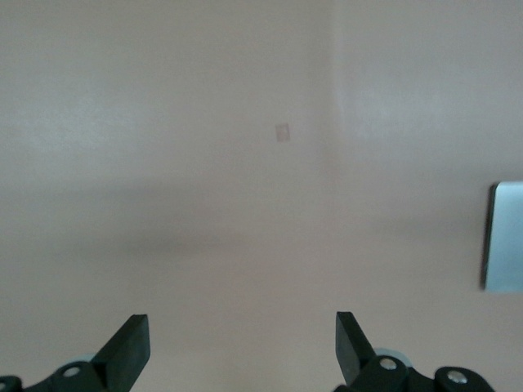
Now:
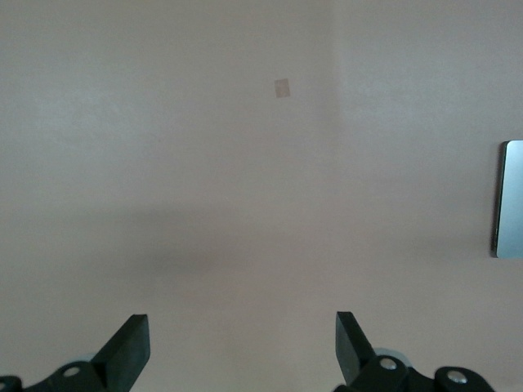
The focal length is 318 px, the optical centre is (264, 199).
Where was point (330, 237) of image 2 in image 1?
[329, 273]
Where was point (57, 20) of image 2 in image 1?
[58, 66]
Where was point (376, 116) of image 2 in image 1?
[373, 159]
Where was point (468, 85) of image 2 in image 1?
[461, 130]
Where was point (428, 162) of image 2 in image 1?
[423, 202]
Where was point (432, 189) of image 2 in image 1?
[426, 227]
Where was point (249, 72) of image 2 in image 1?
[251, 117]
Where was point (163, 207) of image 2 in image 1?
[166, 246]
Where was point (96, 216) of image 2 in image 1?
[99, 255]
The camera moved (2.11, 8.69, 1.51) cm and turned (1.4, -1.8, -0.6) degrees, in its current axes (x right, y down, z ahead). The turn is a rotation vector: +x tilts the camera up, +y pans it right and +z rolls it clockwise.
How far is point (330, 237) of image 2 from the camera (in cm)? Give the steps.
In image 1: (329, 273)
Lens distortion: small
With the camera's turn undone = (329, 273) rotated by (-1.4, 1.8, 0.6) degrees = (339, 283)
Parallax in y = 283 - 237 = 46 px
Pixels from centre = 283 - 199 = 84 px
Depth = (focal length * move down - pixels from centre * move ahead) / parallax = (318 * 8.69 - 84 * 1.51) / 46 = (2763.42 - 126.84) / 46 = 2636.58 / 46 = 57.3 cm
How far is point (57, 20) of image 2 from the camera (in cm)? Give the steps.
In image 1: (58, 66)
Lens distortion: small
With the camera's turn undone = (58, 66) rotated by (-1.4, 1.8, 0.6) degrees = (75, 75)
Parallax in y = 75 - 20 = 55 px
Pixels from centre = 75 - 199 = -124 px
Depth = (focal length * move down - pixels from centre * move ahead) / parallax = (318 * 8.69 - (-124) * 1.51) / 55 = (2763.42 - (-187.24)) / 55 = 2950.66 / 55 = 53.6 cm
